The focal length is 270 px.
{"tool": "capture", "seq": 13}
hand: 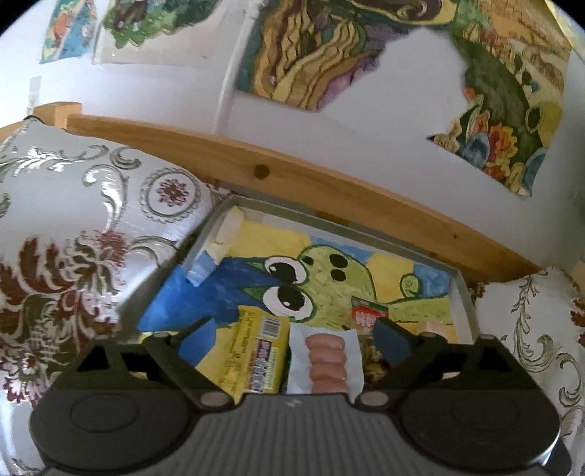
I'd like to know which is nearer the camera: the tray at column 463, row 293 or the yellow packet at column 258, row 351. The yellow packet
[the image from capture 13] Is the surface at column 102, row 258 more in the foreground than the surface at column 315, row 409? Nope
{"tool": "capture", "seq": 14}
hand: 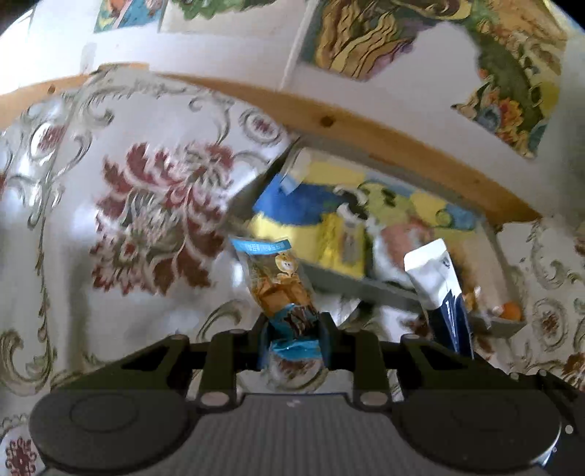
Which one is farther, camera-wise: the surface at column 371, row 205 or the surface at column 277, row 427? The surface at column 371, row 205
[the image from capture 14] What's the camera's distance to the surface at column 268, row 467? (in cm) Approximately 4.0 cm
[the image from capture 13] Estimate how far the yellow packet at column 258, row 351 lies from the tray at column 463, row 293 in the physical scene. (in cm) Approximately 29.7 cm
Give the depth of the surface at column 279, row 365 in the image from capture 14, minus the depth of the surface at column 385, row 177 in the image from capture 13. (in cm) -18.1 cm
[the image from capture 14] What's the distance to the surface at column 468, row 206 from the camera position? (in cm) Approximately 41.6 cm
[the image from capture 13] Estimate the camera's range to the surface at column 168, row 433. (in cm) Approximately 4.5 cm
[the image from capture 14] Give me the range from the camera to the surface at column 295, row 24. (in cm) Approximately 35.3 cm
